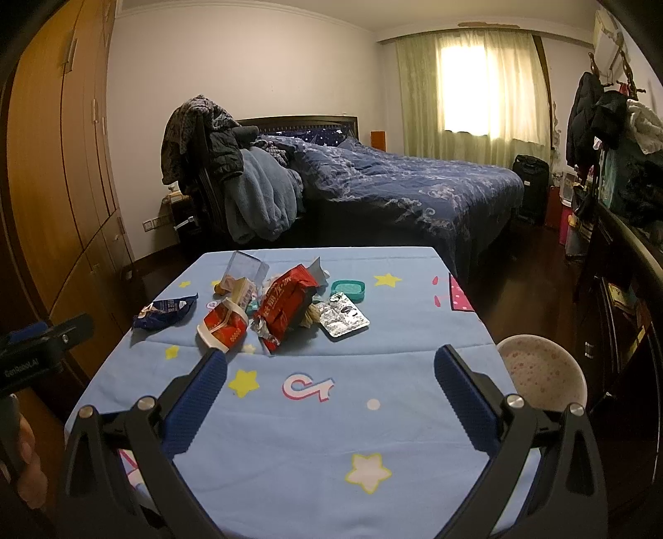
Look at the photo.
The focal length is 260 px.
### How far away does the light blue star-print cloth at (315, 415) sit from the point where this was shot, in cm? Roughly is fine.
That's 22 cm.

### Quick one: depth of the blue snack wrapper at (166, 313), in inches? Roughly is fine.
Somewhere near 14 in.

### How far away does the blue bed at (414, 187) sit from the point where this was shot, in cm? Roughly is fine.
I'd say 82 cm.

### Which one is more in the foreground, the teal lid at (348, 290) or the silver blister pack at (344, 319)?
Going with the silver blister pack.

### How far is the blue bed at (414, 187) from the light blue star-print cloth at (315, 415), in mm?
My estimate is 806 mm.

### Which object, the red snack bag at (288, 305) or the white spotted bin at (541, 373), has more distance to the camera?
The white spotted bin.

